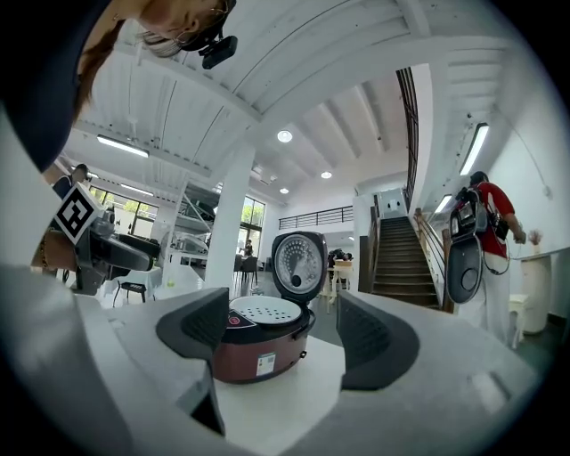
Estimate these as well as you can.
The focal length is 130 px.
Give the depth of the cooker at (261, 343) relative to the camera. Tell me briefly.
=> 0.7 feet or so.
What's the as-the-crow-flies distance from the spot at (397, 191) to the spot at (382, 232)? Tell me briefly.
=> About 8.8 feet apart.
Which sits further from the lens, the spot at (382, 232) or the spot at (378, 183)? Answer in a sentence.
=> That's the spot at (378, 183).
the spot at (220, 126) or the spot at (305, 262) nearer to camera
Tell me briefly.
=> Looks like the spot at (305, 262).
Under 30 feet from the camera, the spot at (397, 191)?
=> Yes.
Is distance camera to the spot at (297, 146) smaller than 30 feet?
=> Yes.
